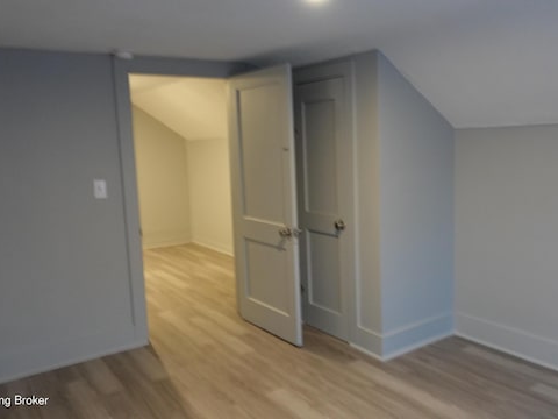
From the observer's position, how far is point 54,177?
3.36 metres

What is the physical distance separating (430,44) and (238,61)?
1.54 meters

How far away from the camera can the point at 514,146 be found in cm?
319

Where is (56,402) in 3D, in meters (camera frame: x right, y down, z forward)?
(-1.27, 1.10, 3.02)

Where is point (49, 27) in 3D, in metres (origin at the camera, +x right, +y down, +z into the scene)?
(-1.14, -0.90, 2.61)

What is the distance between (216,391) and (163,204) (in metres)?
4.59

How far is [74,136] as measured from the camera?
3415mm

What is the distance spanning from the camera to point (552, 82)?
2636 millimetres

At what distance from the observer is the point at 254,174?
12.5ft

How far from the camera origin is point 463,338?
11.9 ft

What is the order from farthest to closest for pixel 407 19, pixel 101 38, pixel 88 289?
pixel 88 289 → pixel 101 38 → pixel 407 19

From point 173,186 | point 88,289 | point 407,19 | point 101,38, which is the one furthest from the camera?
point 173,186

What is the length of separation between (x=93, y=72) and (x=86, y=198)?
827mm

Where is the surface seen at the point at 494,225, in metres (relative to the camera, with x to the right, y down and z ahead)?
(1.46, 0.11, 3.37)

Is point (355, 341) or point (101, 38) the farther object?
point (355, 341)

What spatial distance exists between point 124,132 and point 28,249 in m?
0.97

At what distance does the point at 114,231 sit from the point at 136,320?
2.21 ft

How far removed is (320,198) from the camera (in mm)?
3742

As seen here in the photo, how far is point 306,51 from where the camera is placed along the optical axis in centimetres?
328

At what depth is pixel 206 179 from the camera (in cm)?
700

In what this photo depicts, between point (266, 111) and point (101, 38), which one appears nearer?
point (101, 38)

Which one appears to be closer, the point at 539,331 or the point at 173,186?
the point at 539,331

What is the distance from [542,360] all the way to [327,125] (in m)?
2.09
